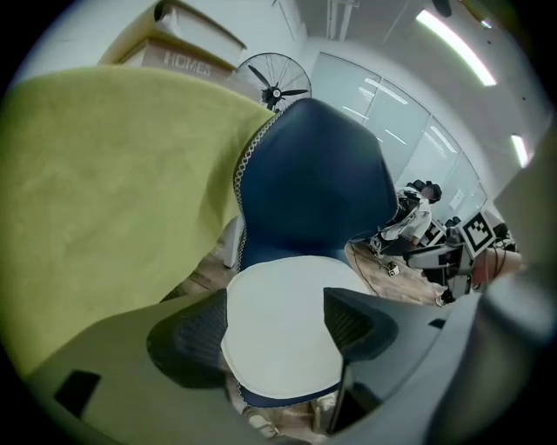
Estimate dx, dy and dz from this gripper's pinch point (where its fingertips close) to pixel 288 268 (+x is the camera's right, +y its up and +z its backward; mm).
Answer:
(19, -60, -213)

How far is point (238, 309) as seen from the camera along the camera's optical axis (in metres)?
0.219

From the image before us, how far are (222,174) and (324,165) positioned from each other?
0.705 feet

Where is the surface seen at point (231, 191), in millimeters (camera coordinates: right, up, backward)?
(-107, 75, -292)

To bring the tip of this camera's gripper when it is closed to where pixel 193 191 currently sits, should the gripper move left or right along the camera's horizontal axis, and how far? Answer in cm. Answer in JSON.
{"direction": "left", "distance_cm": 14.0}

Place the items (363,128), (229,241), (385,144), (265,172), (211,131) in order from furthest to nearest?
1. (385,144)
2. (229,241)
3. (363,128)
4. (265,172)
5. (211,131)

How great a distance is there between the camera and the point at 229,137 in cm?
20.0

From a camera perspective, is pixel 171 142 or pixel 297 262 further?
pixel 297 262

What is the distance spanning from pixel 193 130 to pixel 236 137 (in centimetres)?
10.1

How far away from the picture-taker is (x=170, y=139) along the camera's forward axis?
0.352 feet

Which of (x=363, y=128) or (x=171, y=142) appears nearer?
(x=171, y=142)

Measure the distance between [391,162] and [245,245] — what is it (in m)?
2.973

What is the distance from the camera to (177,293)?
572 mm

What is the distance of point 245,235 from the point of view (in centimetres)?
35.5

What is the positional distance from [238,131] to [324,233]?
34.2 centimetres

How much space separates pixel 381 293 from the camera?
3.089ft

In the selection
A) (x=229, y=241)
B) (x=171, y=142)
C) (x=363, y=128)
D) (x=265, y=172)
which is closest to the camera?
(x=171, y=142)

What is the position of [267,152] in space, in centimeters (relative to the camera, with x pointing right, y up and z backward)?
(-1.8, 12.6, -21.4)

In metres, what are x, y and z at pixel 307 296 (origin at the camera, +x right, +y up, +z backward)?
(0.069, -0.170, -0.277)

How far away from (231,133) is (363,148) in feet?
1.041

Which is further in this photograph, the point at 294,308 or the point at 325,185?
the point at 325,185

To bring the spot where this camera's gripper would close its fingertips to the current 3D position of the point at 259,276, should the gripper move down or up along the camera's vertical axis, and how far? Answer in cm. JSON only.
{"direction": "down", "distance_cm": 6.8}

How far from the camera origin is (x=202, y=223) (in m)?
0.241

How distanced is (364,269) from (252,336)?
52.19 inches

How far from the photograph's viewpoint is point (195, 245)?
243 millimetres

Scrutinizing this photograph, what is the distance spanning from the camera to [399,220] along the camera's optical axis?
3.422 feet

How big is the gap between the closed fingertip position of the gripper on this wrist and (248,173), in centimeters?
18.1
